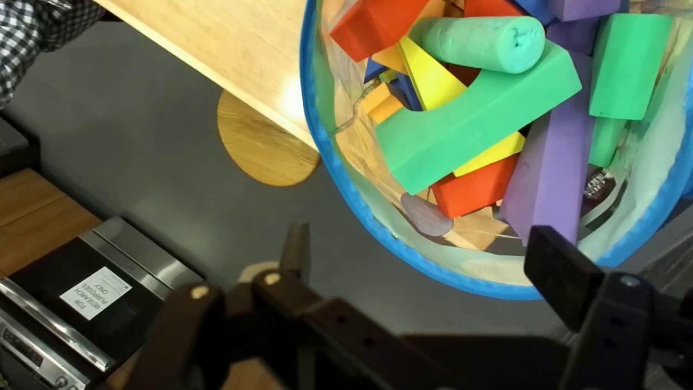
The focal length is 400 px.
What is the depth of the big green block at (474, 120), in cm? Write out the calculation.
Real size ≈ 15.4 cm
Opposite edges: (386, 163), (575, 72)
Size in the image = √((575 - 386)² + (163 - 72)²) = 210 px
Distance = focal length · real size / size in the image = 400 · 15.4 / 210 = 29.3 cm
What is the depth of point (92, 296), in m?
2.15
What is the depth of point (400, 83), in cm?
43.5
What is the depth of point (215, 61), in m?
0.66
